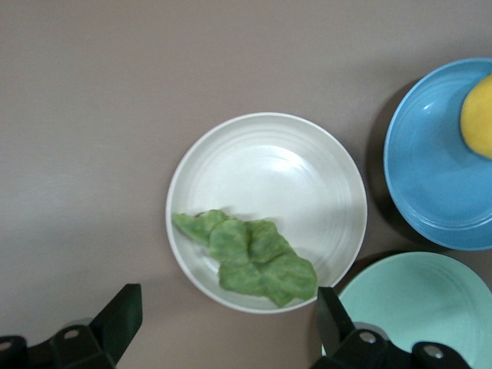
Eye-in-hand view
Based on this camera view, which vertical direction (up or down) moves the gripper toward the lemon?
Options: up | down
up
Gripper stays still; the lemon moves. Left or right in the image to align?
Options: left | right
left
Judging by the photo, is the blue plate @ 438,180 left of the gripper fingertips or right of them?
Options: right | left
right
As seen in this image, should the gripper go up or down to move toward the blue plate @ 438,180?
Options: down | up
up
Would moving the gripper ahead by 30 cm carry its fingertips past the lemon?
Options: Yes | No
Yes
